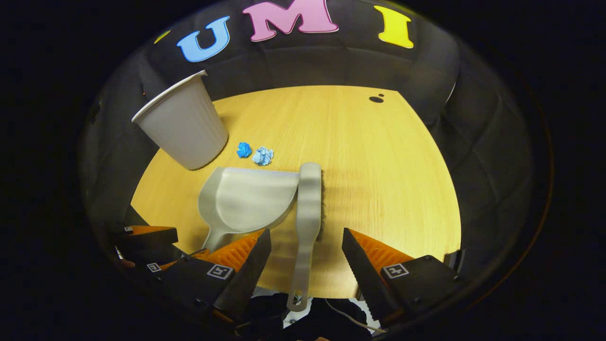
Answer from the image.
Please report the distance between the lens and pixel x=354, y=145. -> 0.324 m
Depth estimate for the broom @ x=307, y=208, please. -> 0.209 m
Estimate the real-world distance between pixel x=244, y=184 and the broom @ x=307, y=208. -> 0.149 m
